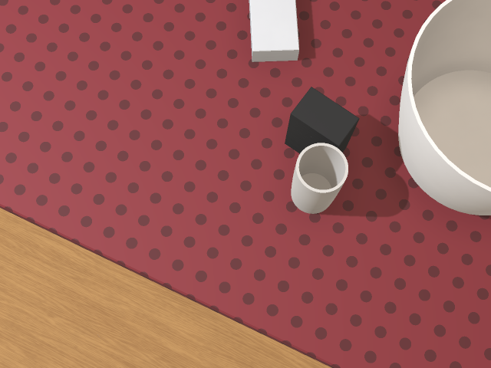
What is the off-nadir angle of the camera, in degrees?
Roughly 17°.
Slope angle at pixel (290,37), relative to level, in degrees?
Roughly 0°.
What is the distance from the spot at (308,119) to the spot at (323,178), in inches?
Roughly 3.8 inches.
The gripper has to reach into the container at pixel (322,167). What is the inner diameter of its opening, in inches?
Roughly 1.9 inches.
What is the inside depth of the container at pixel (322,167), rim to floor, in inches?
Roughly 3.5 inches.
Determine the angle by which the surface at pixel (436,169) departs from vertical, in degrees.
Roughly 8°.
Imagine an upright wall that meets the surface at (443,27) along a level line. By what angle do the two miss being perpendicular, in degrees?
Roughly 81°.
